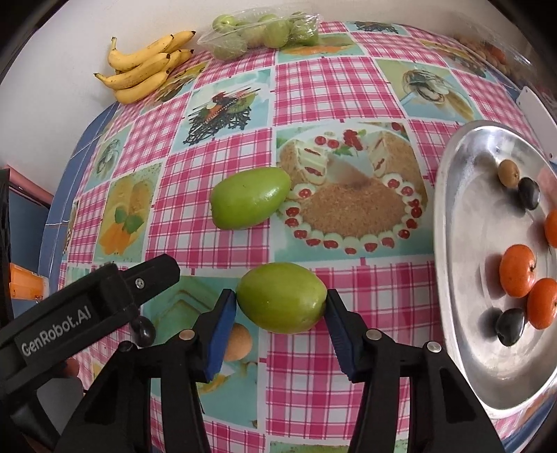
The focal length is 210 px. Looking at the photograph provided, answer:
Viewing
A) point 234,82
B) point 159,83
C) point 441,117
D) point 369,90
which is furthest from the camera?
point 159,83

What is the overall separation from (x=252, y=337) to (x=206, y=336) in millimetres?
63

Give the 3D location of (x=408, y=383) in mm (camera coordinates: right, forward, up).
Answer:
(84, 95, -92)

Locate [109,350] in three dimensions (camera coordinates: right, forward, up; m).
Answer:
(-0.188, 0.159, -0.124)

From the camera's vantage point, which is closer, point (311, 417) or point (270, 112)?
point (311, 417)

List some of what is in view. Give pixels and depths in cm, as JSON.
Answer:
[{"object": "bench", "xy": [348, 70], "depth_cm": 17.5}, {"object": "metal tray", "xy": [459, 216], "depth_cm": 11.1}]

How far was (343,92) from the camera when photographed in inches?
6.62

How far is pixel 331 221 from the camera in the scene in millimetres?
139

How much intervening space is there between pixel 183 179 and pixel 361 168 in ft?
0.518

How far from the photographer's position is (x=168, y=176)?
0.195m

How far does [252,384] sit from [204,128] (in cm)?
24.4

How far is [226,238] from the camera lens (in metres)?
0.156

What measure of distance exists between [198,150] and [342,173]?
14.1cm

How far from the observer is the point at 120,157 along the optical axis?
247 mm

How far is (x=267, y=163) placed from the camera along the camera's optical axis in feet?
0.541

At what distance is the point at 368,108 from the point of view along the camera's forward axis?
0.156 metres

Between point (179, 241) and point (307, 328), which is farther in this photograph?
point (179, 241)

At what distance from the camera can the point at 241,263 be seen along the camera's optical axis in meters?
0.148
